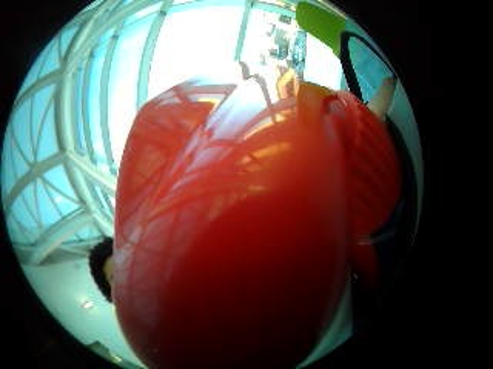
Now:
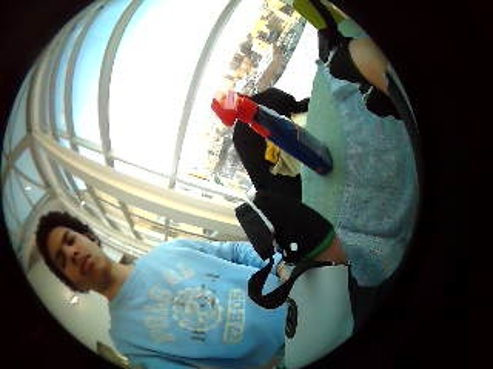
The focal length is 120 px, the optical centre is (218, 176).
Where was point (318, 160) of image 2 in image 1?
moved
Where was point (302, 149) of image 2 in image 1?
moved
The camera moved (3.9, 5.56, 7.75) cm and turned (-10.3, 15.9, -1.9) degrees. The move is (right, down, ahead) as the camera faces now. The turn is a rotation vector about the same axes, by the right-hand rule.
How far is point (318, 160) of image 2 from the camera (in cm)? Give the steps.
Same point in image 1: it moved, so can't triangulate
Depth ≈ 15.6 cm
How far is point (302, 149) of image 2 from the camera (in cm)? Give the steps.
Same point in image 1: it moved, so can't triangulate
Depth ≈ 15.8 cm
